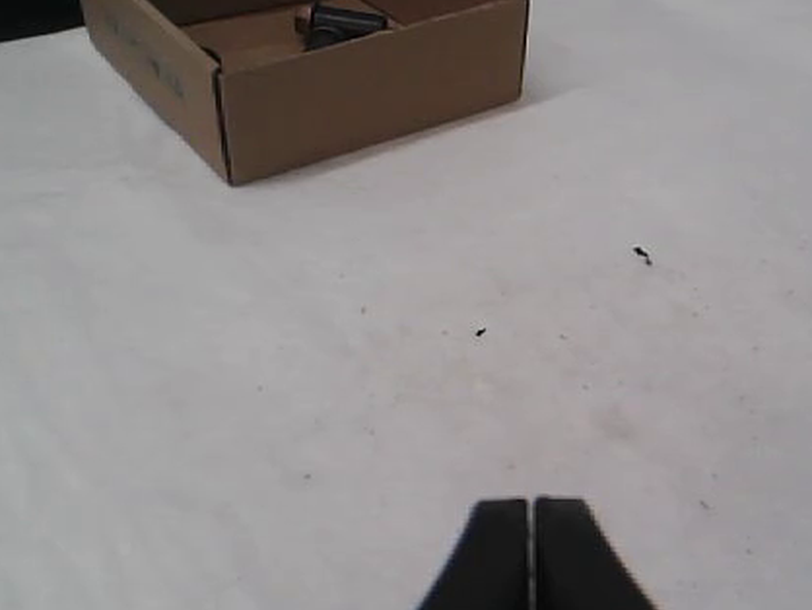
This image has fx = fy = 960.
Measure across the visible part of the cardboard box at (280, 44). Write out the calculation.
Real size: about 18.5 cm
Edges: (116, 67), (526, 10)
Apparent size = sqrt((526 - 116)^2 + (67 - 10)^2) = 414 px
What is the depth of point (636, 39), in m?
0.518
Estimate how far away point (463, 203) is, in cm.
38.4
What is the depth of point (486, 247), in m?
0.361
